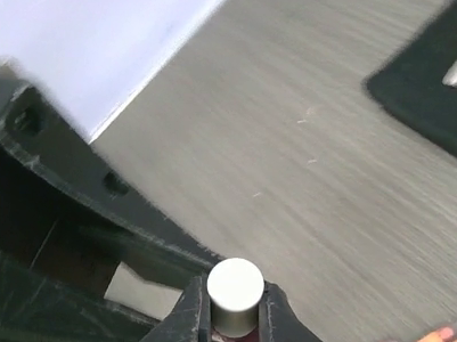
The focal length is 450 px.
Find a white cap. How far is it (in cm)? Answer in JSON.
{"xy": [236, 284], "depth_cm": 12.2}
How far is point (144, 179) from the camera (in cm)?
58.4
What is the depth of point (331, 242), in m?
0.46
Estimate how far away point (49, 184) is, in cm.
13.0
